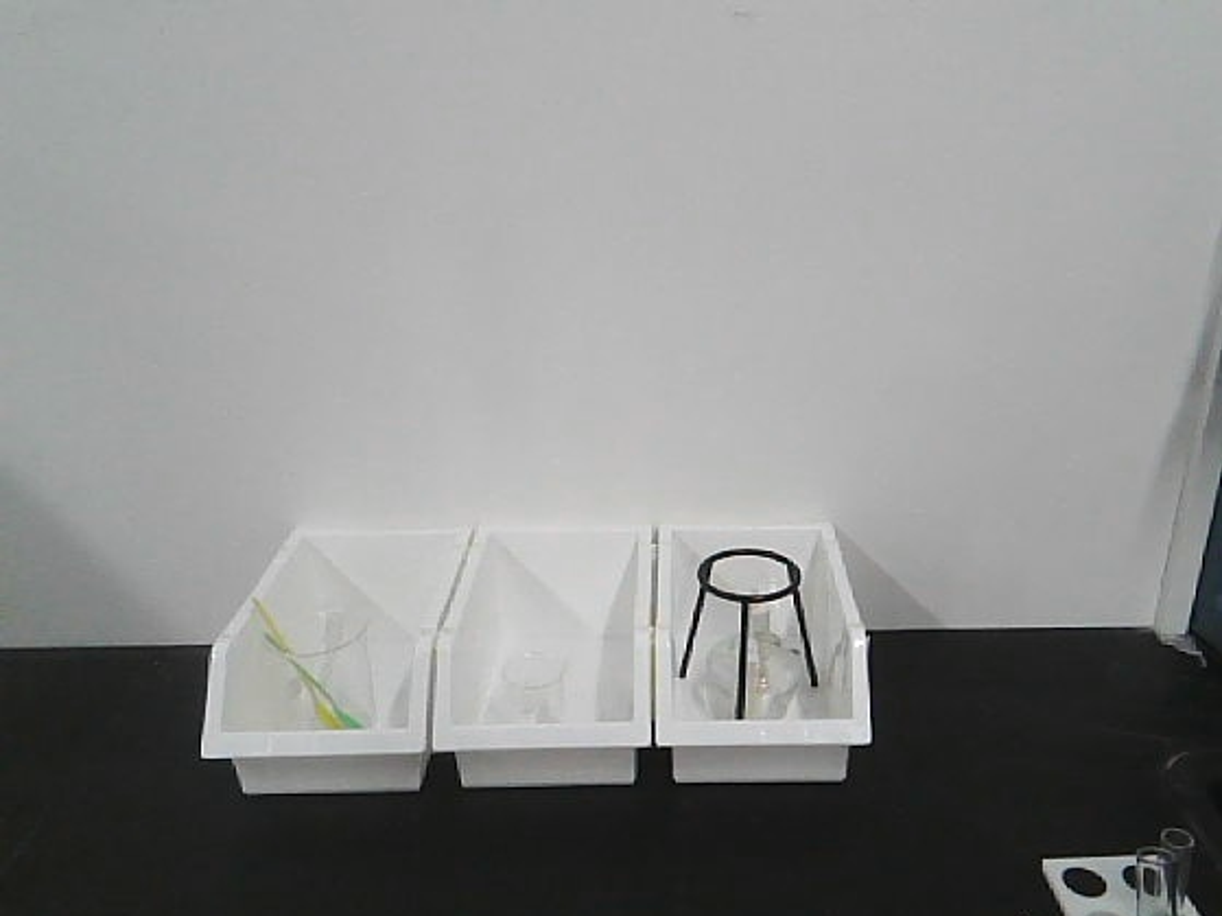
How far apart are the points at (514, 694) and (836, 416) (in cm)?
35.5
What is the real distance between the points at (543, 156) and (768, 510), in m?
0.35
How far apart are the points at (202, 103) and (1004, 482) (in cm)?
70.6
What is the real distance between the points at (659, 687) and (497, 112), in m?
0.45
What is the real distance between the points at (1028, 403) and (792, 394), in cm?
20.1
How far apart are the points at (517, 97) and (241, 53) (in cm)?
20.1
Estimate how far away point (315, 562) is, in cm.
93.8
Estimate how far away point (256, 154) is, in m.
0.82
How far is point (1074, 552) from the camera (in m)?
0.98
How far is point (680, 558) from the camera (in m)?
0.95
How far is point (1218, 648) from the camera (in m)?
0.94
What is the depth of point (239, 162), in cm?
81.8
